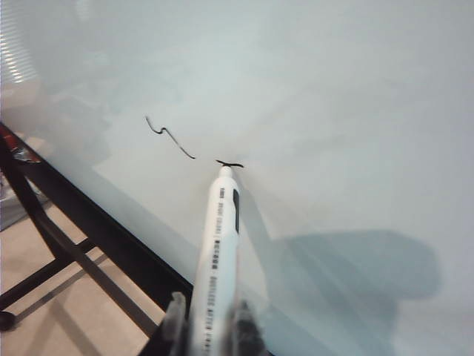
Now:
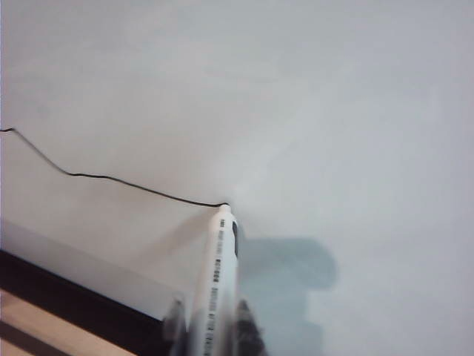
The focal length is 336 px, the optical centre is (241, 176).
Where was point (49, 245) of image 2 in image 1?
hidden
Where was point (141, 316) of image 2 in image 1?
out of view
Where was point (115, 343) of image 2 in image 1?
out of view
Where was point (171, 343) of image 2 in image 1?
on the gripper
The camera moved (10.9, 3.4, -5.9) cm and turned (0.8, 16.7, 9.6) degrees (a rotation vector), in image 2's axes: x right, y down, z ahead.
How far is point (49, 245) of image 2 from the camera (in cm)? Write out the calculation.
In image 1: hidden, so can't triangulate
Estimated depth ≈ 32.4 cm
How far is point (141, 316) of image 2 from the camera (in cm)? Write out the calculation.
In image 1: out of view, so can't triangulate
Estimated depth ≈ 34.9 cm
